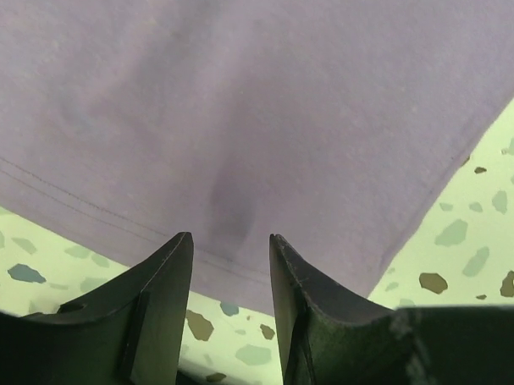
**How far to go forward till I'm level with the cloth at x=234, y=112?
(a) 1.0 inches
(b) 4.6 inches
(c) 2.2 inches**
(c) 2.2 inches

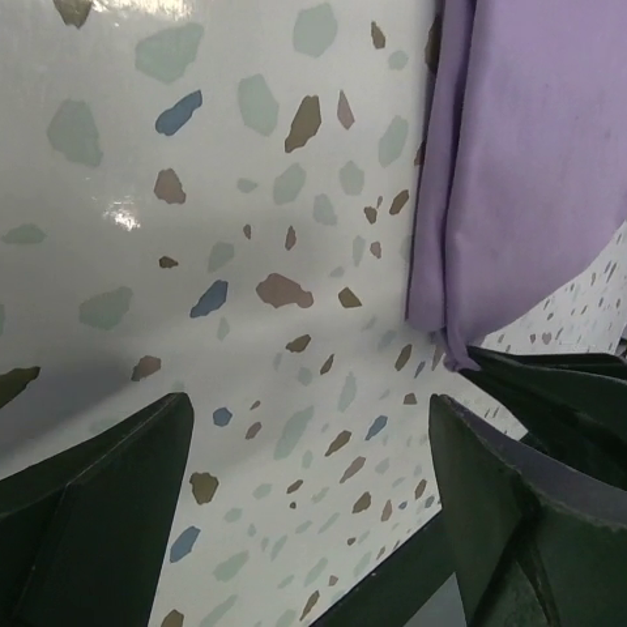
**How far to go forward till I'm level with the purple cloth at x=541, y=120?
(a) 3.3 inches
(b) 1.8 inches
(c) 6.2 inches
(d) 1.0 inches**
(c) 6.2 inches

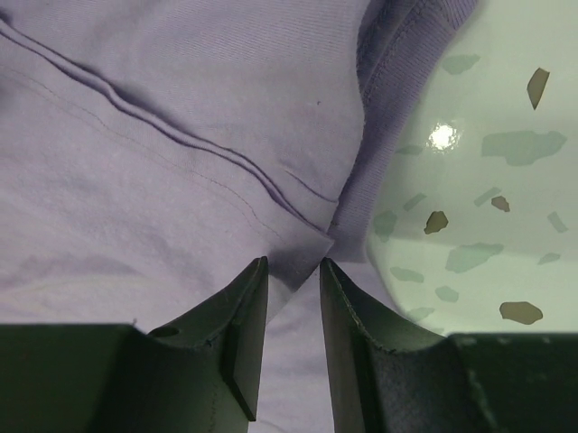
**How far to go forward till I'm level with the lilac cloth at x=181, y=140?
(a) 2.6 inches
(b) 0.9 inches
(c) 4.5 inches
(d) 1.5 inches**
(d) 1.5 inches

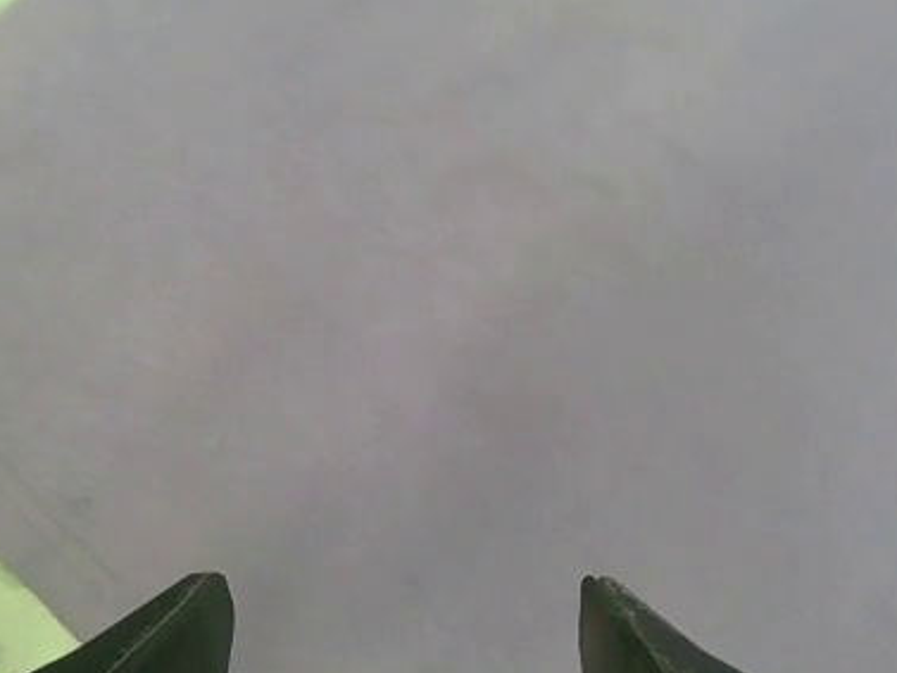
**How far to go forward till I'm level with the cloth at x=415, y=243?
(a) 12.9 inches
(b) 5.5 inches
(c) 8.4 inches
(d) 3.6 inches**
(b) 5.5 inches

